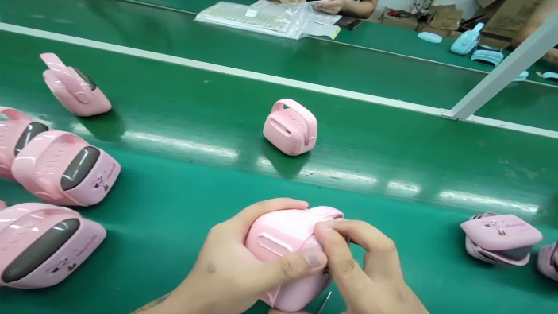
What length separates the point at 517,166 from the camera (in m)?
0.559

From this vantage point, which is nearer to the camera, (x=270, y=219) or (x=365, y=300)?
(x=365, y=300)

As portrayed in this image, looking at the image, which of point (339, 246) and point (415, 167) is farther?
point (415, 167)

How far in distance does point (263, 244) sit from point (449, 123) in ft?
2.337

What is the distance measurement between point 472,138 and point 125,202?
79.8 centimetres

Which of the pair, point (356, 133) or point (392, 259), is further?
point (356, 133)

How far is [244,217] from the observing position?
8.34 inches

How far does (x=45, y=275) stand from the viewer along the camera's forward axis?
0.270 meters

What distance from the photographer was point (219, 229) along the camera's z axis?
20.6cm

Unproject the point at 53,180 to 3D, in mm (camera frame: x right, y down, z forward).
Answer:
(-282, 40, 329)

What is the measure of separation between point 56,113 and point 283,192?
0.529 m

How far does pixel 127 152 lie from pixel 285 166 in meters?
0.297

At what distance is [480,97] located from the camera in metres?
0.627

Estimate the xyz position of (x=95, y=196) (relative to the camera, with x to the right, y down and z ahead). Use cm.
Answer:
(-26.4, 7.6, 37.0)

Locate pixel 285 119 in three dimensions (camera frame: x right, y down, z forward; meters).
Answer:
(0.013, -0.088, 0.472)

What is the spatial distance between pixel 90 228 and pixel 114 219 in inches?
2.31

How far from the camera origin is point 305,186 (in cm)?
44.6

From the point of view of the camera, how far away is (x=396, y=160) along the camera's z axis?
546mm

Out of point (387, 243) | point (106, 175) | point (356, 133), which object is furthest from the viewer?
point (356, 133)

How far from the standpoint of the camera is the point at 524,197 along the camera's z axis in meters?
0.493

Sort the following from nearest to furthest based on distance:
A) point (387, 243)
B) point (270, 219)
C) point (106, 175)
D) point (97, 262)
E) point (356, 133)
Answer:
point (387, 243), point (270, 219), point (97, 262), point (106, 175), point (356, 133)

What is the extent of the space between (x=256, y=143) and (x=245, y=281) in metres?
0.399

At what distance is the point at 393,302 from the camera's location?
15.1 centimetres
